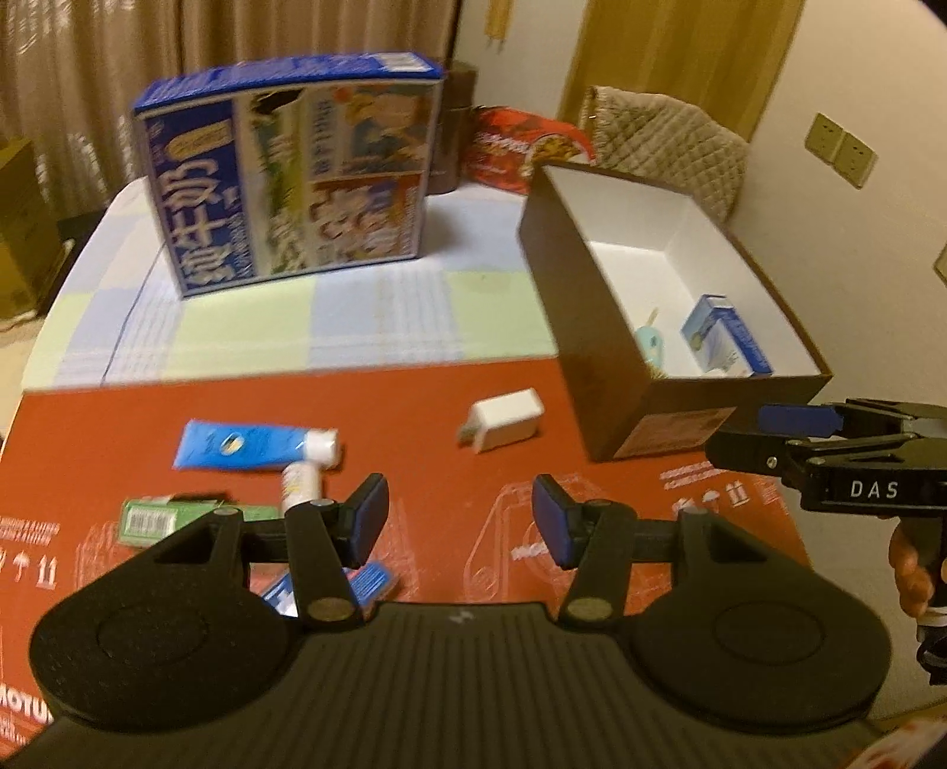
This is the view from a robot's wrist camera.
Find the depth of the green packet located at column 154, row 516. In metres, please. 0.220 metres
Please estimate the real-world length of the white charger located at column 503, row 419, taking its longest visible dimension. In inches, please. 2.7 inches
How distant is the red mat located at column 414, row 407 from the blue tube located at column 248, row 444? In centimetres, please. 14.3 centimetres
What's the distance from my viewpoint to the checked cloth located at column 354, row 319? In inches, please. 16.8 inches
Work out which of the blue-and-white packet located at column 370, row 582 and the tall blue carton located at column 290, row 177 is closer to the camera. the blue-and-white packet
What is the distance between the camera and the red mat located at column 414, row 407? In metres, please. 0.377 metres
